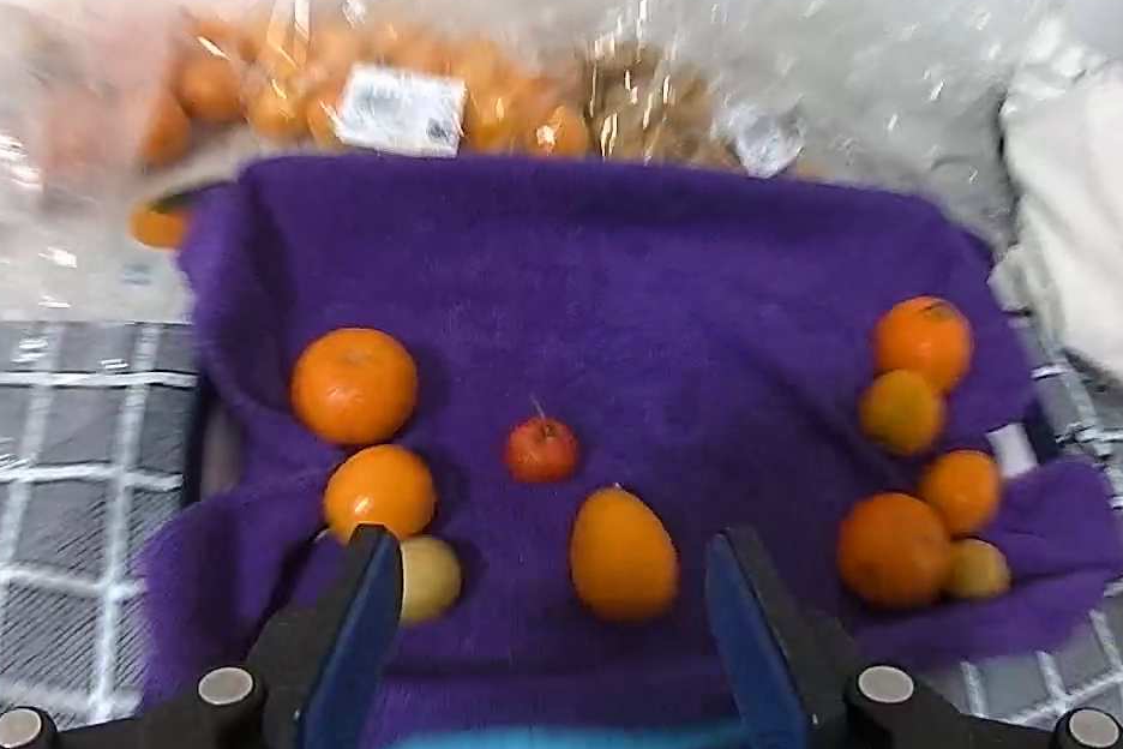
Operator: After rotating the image 180 degrees, does the oval orange fruit located at (622,556) appear to the left of the yellow-green fruit located at (430,580)? Format: JSON
Robot: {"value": "yes"}
Operator: To find the oval orange fruit located at (622,556) in the image after spotting the yellow-green fruit located at (430,580), should I look left or right? Format: JSON
Robot: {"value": "right"}
